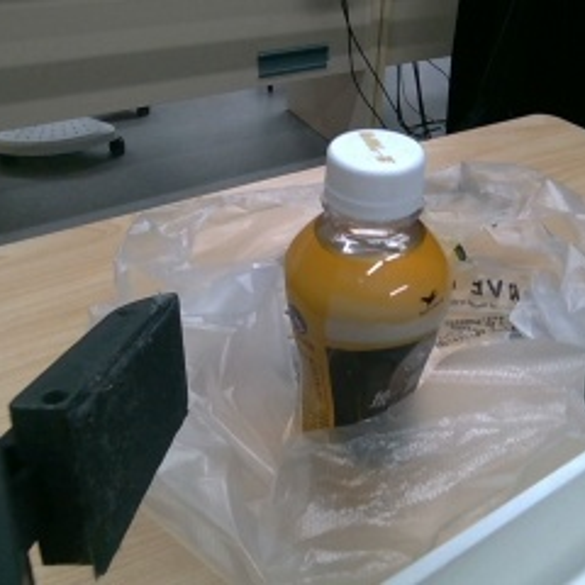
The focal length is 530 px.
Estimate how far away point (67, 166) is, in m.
1.73
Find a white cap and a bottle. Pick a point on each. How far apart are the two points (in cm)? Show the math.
White cap: pixel (376, 157), depth ≈ 15.3 cm
Bottle: pixel (364, 259), depth ≈ 16.3 cm
Gap in the image plane ≈ 2.9 cm
Depth gap = 16.3 − 15.3 = 1.0 cm
Distance = √(gap in the image plane² + depth gap²) = √(2.9² + 1.0²) = 3.1 cm
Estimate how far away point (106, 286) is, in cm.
35.9
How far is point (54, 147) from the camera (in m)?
1.65
